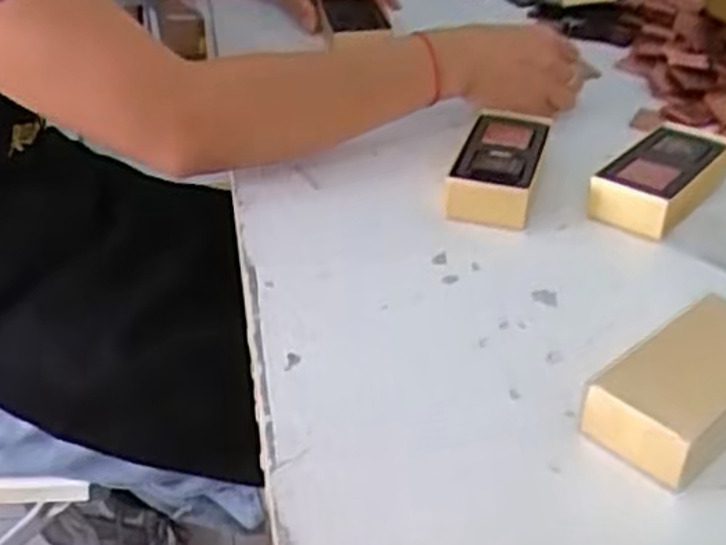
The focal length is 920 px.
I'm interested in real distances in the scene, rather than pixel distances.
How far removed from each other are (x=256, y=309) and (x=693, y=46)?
1.741 feet

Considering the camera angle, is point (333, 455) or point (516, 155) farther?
point (516, 155)

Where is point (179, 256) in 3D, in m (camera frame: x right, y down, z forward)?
(-0.174, -0.015, 0.865)

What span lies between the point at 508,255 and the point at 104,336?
346 millimetres

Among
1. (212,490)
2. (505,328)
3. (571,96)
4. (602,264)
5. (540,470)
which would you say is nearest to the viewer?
(540,470)

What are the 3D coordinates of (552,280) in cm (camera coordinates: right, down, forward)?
(11.6, 0.5, 57.0)

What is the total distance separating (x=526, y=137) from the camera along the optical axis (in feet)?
2.19

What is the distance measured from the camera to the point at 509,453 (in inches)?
17.36

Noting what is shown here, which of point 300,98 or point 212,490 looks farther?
point 212,490

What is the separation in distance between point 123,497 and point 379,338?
663mm

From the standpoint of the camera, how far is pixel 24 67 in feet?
1.93

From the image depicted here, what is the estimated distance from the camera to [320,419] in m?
0.46

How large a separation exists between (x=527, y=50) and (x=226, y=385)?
0.36 metres

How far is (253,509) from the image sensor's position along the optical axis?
886 millimetres

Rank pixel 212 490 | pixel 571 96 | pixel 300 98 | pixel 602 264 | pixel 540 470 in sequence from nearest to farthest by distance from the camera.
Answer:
pixel 540 470
pixel 602 264
pixel 300 98
pixel 571 96
pixel 212 490

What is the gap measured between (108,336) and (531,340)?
0.38 m

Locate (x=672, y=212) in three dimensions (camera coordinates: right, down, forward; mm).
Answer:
(201, -39, 607)

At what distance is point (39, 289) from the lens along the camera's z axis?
29.47 inches

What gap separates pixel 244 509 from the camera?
2.905 feet

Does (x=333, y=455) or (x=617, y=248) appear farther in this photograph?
(x=617, y=248)

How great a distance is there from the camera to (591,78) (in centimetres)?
83.3

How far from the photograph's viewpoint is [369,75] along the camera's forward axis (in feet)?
2.23

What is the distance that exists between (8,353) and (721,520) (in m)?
0.56
